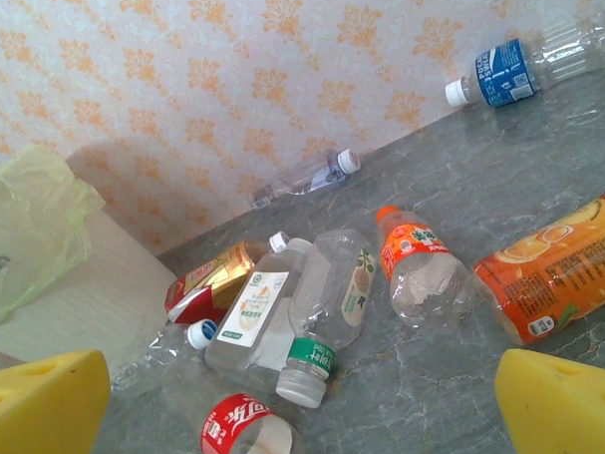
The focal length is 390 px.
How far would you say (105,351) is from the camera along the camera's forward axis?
0.550 meters

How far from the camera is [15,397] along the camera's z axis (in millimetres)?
68

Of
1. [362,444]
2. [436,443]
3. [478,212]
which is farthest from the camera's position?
[478,212]

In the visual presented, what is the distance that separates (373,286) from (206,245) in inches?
15.55

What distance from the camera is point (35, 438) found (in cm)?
7.0

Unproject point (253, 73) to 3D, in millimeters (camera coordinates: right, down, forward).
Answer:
(-67, -210, 528)

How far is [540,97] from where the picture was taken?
0.432 metres

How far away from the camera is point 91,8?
500 millimetres

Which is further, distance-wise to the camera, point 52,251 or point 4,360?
point 4,360

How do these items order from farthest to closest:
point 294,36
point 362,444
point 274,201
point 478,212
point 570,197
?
point 274,201, point 294,36, point 478,212, point 570,197, point 362,444

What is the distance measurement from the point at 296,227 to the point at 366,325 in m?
0.225

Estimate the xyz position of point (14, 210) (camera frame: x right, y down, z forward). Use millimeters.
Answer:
(-336, -20, 448)

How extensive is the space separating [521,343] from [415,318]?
0.072m

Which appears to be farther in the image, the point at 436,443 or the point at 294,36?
the point at 294,36

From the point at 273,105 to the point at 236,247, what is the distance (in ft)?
0.709

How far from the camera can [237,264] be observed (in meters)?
0.475

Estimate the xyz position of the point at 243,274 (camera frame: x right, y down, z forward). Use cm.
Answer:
(-7.1, 5.8, 47.4)

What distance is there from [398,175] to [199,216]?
404 mm

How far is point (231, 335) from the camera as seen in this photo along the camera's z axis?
39.8cm

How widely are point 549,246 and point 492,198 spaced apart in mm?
145

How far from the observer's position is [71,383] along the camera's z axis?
8.0cm

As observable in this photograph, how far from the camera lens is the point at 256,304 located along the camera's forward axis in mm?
412

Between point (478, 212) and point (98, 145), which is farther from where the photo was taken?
point (98, 145)
